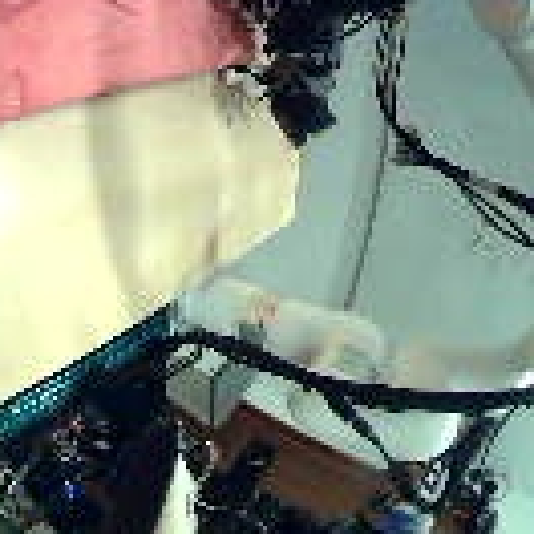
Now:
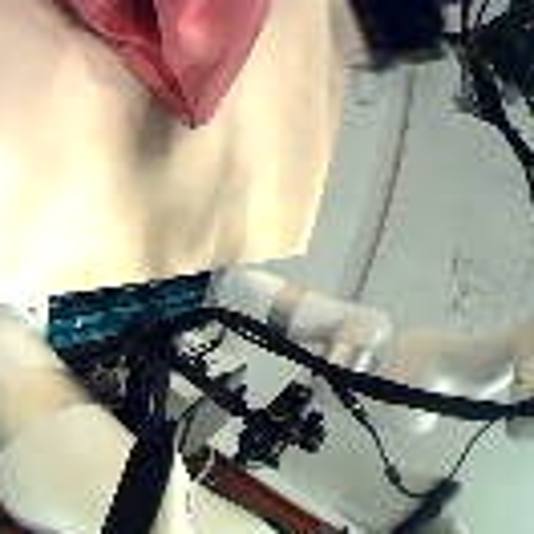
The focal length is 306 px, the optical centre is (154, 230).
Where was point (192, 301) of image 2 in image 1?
[153, 329]
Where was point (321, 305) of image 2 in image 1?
[297, 322]
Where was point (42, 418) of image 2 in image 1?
out of view
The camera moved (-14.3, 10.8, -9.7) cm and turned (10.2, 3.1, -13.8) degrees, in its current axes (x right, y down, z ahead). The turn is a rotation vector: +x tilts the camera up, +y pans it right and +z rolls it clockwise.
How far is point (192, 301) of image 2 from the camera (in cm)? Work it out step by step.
Same point in image 1: (153, 329)
Lens distortion: small
Corrected for the turn = (153, 329) rotated by (-10.2, -3.1, 13.8) degrees = (103, 388)
Parallax in x = 103 - 192 = -89 px
Pixels from centre = 103 - 154 = -51 px
Depth = (focal length * move right - pixels from centre * move ahead) / parallax = (306 * (-14.3) - (-51) * (-9.7)) / (-89) = (-4375.8 - 494.7) / (-89) = -4870.5 / (-89) = 54.7 cm
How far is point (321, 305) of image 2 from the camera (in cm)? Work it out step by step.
Same point in image 1: (297, 322)
Lens distortion: too large to triangulate
Depth ~ 45.7 cm
